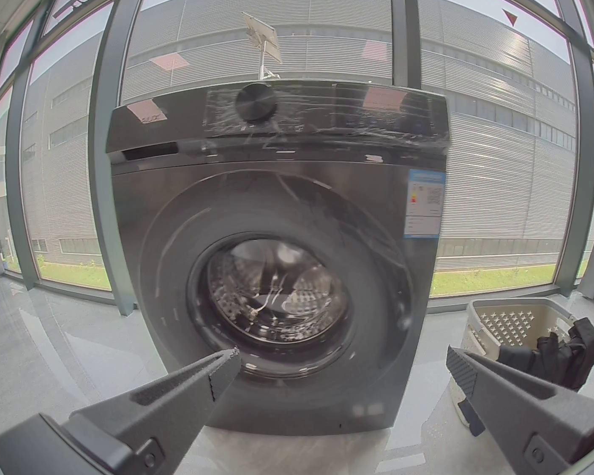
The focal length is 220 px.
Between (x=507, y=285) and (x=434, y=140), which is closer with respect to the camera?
(x=434, y=140)

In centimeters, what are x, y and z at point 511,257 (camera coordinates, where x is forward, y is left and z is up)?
(95.1, -130.5, -12.0)

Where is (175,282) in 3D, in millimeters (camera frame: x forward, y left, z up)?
(354, 209, -74)

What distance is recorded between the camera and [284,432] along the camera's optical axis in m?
0.494

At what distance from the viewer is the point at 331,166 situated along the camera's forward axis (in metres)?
0.299

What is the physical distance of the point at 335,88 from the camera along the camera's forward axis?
0.274m

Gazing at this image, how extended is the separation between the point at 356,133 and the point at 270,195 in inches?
5.77

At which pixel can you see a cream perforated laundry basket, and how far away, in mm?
[508,323], 491 mm

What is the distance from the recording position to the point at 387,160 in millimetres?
289

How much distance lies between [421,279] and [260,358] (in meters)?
0.366

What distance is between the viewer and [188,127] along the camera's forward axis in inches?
11.75

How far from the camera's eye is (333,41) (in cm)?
77.5

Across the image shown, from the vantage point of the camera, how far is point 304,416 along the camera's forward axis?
0.459 meters

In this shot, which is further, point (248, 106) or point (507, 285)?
point (507, 285)

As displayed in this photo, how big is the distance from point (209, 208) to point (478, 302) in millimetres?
737

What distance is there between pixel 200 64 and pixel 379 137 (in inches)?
41.95

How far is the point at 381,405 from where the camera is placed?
1.427 ft

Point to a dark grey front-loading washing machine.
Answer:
(279, 256)

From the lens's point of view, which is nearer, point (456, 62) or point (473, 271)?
point (456, 62)
